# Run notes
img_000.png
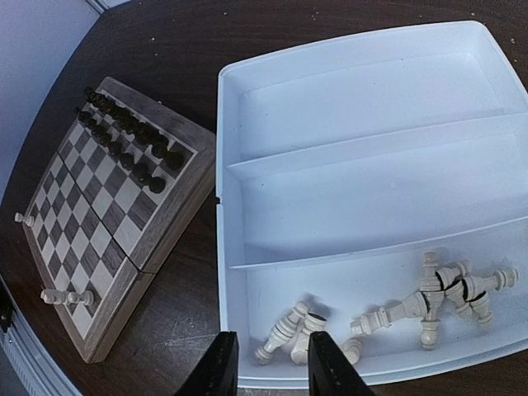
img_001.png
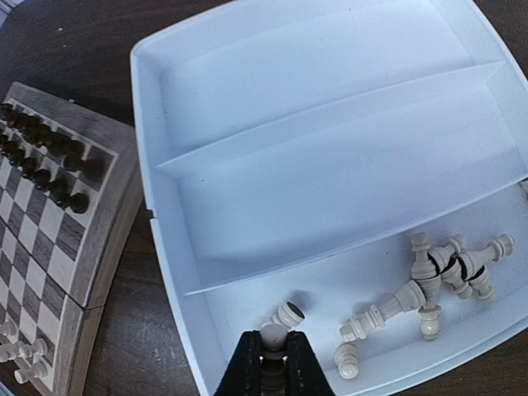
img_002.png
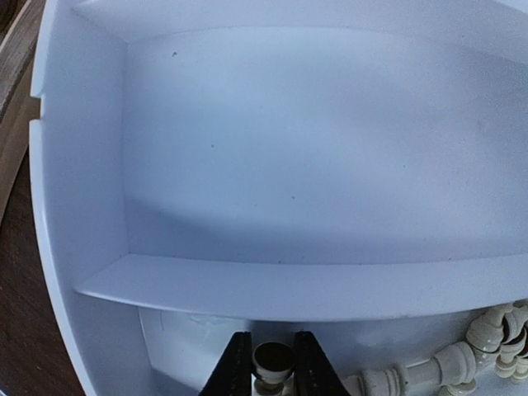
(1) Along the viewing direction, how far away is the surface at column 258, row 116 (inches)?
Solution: 3.3 inches.
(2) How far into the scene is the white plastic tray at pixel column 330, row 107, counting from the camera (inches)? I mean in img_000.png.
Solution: 9.6 inches.
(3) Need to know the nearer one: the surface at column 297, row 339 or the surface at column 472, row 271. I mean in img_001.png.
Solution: The surface at column 297, row 339.
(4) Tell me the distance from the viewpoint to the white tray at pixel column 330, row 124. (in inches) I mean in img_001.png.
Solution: 7.1 inches.
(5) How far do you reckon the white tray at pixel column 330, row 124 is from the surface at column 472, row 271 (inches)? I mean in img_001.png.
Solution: 5.3 inches.
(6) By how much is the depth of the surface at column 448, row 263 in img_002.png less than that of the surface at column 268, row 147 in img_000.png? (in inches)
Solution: 6.7 inches.
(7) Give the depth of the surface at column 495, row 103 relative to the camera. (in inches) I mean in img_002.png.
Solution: 2.9 inches.
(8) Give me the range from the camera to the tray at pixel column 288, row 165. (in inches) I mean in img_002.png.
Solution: 3.3 inches.
